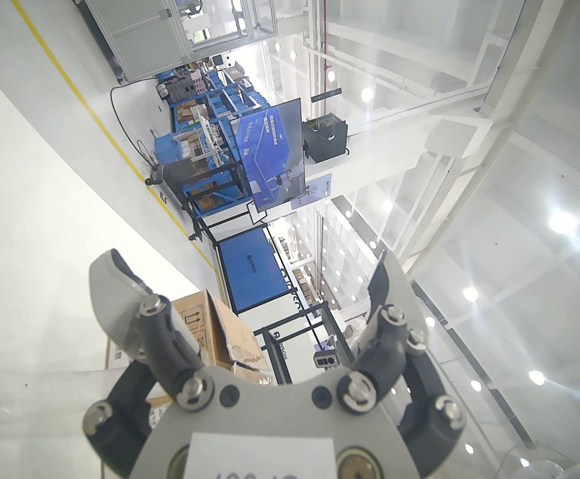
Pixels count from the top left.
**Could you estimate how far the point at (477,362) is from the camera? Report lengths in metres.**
~4.062 m

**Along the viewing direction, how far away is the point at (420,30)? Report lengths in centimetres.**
~313.9 cm

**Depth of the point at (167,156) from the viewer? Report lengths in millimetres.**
~2982 mm

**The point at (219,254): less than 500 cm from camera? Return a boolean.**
true

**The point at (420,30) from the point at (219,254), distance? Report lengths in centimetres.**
~503.6 cm

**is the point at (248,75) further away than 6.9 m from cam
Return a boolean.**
false

